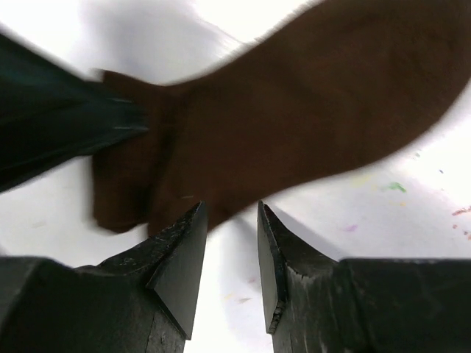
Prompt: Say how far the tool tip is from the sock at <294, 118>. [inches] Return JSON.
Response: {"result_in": 2.3}

